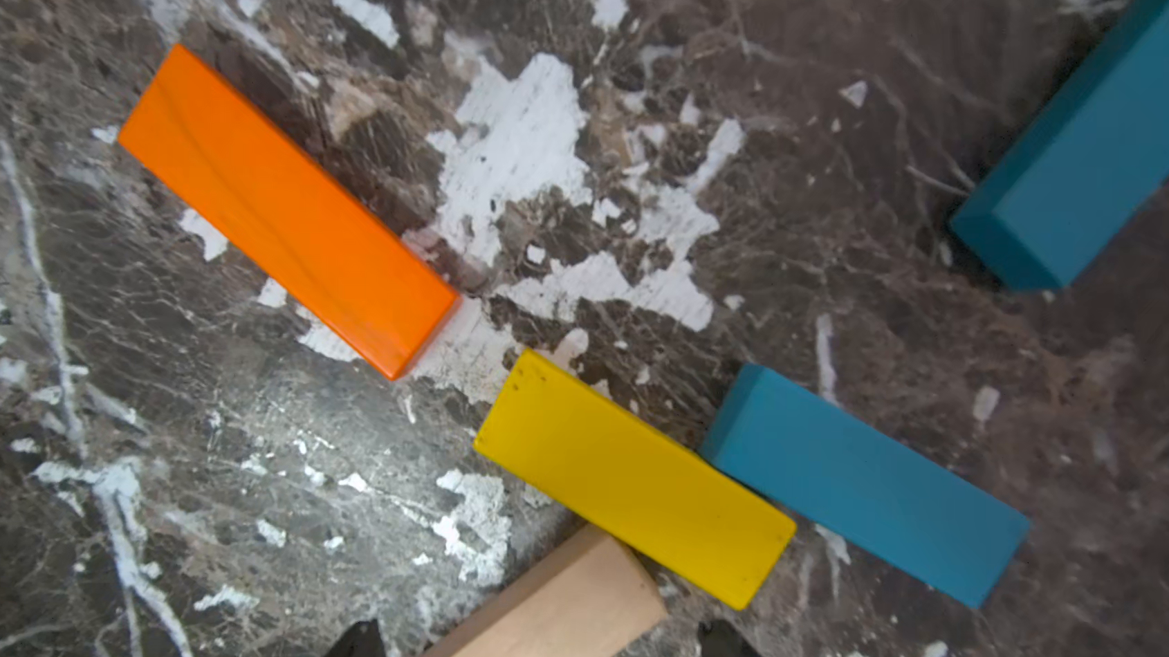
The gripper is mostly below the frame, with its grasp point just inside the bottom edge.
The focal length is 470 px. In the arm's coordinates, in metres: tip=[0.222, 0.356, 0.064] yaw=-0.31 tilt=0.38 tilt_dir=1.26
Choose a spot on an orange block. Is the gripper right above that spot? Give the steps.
Orange block: pixel (199, 135)
Where the gripper would land: (540, 538)
Error right in the image: about -0.087 m
Error up in the image: about 0.107 m
Image right, in the arm's axes = (cos(yaw), sin(yaw)) = (cos(-0.31), sin(-0.31)) = (0.952, -0.305)
Image up, in the arm's axes = (-sin(yaw), cos(yaw)) = (0.305, 0.952)
Move = error right * image right + error up * image up = -0.087 * (0.952, -0.305) + 0.107 * (0.305, 0.952) = (-0.050, 0.128) m
Target = tip + move = (0.222, 0.356) + (-0.050, 0.128) = (0.172, 0.484) m
Distance to move = sqrt((-0.050)^2 + 0.128^2) = 0.137 m
Lined up (within 0.02 m)? 0.137 >= 0.02, so no
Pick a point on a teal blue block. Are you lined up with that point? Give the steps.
Teal blue block: pixel (785, 441)
Where the gripper would land: (540, 538)
Error right in the image: about 0.067 m
Error up in the image: about 0.033 m
Image right, in the arm's axes = (cos(yaw), sin(yaw)) = (cos(-0.31), sin(-0.31)) = (0.952, -0.305)
Image up, in the arm's axes = (-sin(yaw), cos(yaw)) = (0.305, 0.952)
Move = error right * image right + error up * image up = 0.067 * (0.952, -0.305) + 0.033 * (0.305, 0.952) = (0.074, 0.011) m
Target = tip + move = (0.222, 0.356) + (0.074, 0.011) = (0.296, 0.367) m
Distance to move = sqrt(0.074^2 + 0.011^2) = 0.075 m
Lined up (within 0.02 m)? 0.075 >= 0.02, so no
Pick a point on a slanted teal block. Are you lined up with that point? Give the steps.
Slanted teal block: pixel (1080, 144)
Where the gripper would land: (540, 538)
Error right in the image: about 0.138 m
Error up in the image: about 0.105 m
Image right, in the arm's axes = (cos(yaw), sin(yaw)) = (cos(-0.31), sin(-0.31)) = (0.952, -0.305)
Image up, in the arm's axes = (-sin(yaw), cos(yaw)) = (0.305, 0.952)
Move = error right * image right + error up * image up = 0.138 * (0.952, -0.305) + 0.105 * (0.305, 0.952) = (0.163, 0.058) m
Target = tip + move = (0.222, 0.356) + (0.163, 0.058) = (0.385, 0.414) m
Distance to move = sqrt(0.163^2 + 0.058^2) = 0.173 m
Lined up (within 0.02 m)? 0.173 >= 0.02, so no
